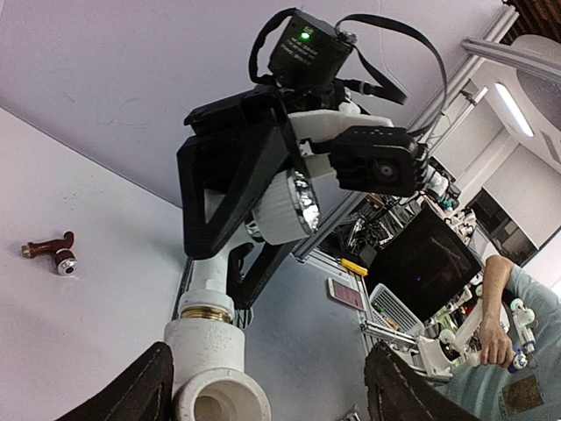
| distance from camera to the dark red faucet at x=52, y=253 | 414 mm |
| range to the elbow fitting at x=209, y=360 | 104 mm |
| pixel x=437, y=267 depth | 1452 mm |
| pixel x=479, y=160 / the elbow fitting at x=209, y=360 distance | 5473 mm |
| depth excess of pixel x=214, y=23 over pixel x=265, y=254 | 349 mm |
| pixel x=316, y=29 camera depth | 215 mm |
| depth of pixel x=479, y=160 | 4211 mm |
| closer one (pixel x=307, y=313, pixel x=34, y=289) | Pixel x=34, y=289 |
